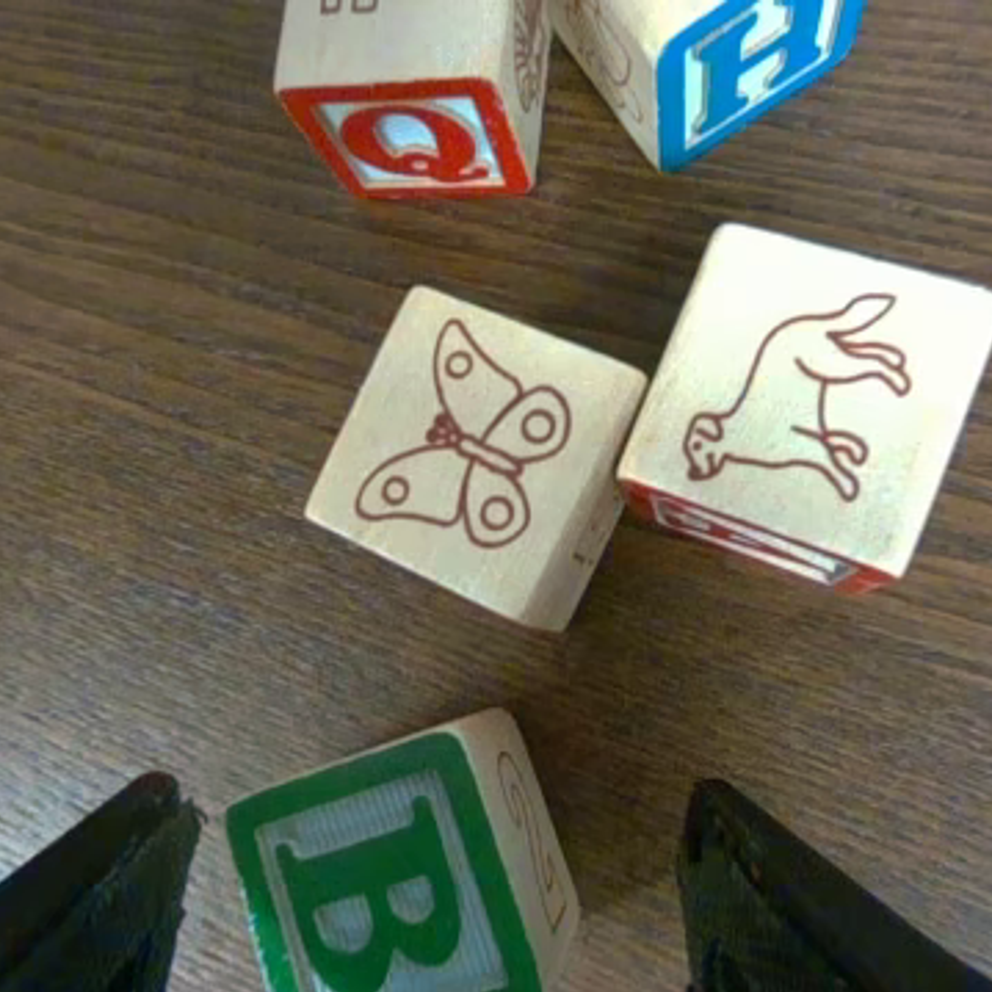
10 millimeters forward along the gripper axis — would that still leave it short of the butterfly drawing at [501, 426]? (Y/N)
Y.
whats the distance to the green-faced block at [410, 888] from the gripper fingers
Use a full sentence.
Measured at the fingertips, my distance to the green-faced block at [410, 888] is 7 millimeters.
Is the pale block at [813, 385] on the gripper's line, within 34 millimeters? (Y/N)
N.
